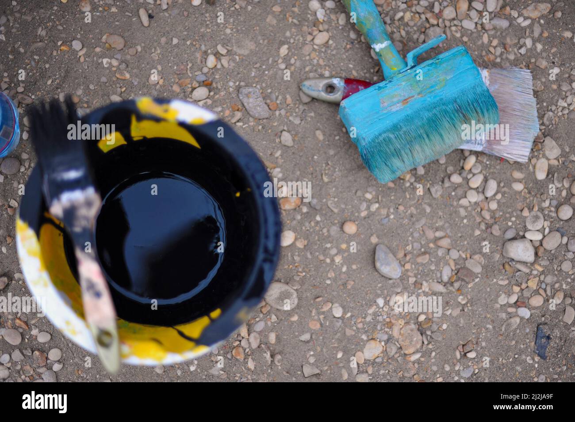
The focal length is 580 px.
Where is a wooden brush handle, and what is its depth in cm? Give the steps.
Location: (98, 309)
Endpoints: (76, 246), (114, 372)
Apparent size = sqrt((114 - 76)^2 + (372 - 246)^2) = 132 px
Physical size ≈ 10.9 cm
Depth = focal length * physical size / apparent size = 580 * 10.9 / 132 = 47.9 cm
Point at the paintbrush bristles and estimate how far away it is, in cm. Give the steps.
Location: (425, 132)
Endpoints: (365, 165), (492, 97)
Apparent size = sqrt((492 - 365)^2 + (165 - 97)^2) = 144 px
Physical size ≈ 13.7 cm
Depth = focal length * physical size / apparent size = 580 * 13.7 / 144 = 55.2 cm
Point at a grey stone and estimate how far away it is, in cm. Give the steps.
Location: (387, 262)
Endpoints: (377, 245), (396, 278)
Apparent size = sqrt((396 - 377)^2 + (278 - 245)^2) = 38 px
Physical size ≈ 3.8 cm
Depth = focal length * physical size / apparent size = 580 * 3.8 / 38 = 58.0 cm
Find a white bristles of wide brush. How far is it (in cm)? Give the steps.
Location: (509, 115)
Endpoints: (507, 158), (513, 67)
Apparent size = sqrt((513 - 507)^2 + (158 - 67)^2) = 91 px
Physical size ≈ 9.2 cm
Depth = focal length * physical size / apparent size = 580 * 9.2 / 91 = 58.6 cm
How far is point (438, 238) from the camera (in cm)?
59.6
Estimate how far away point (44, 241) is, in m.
0.494
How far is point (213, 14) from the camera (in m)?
0.595
